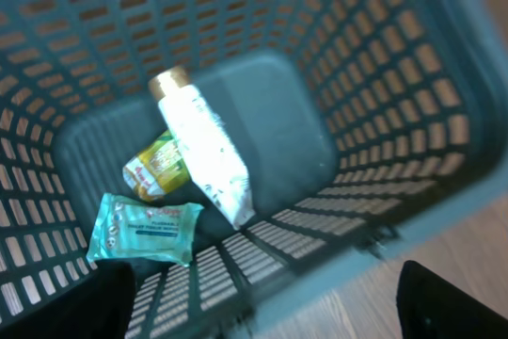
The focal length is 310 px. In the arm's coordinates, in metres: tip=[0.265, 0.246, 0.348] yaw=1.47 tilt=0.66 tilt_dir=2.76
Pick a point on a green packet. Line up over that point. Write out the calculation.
Green packet: pixel (139, 231)
Going straight down, the gripper lands at: (208, 237)
Gap right in the image: about -0.084 m
Gap up in the image: about 0.008 m
Image right, in the arm's axes = (cos(yaw), sin(yaw)) = (cos(1.47), sin(1.47)) = (0.101, 0.995)
Image up, in the arm's axes = (-sin(yaw), cos(yaw)) = (-0.995, 0.101)
Move = gap right * image right + gap up * image up = -0.084 * (0.101, 0.995) + 0.008 * (-0.995, 0.101) = (-0.016, -0.083) m
Target = tip + move = (0.265, 0.246) + (-0.016, -0.083) = (0.249, 0.163) m
Distance to move = sqrt((-0.016)^2 + (-0.083)^2) = 0.085 m
Already lined up (within 0.02 m)? 0.085 >= 0.02, so no
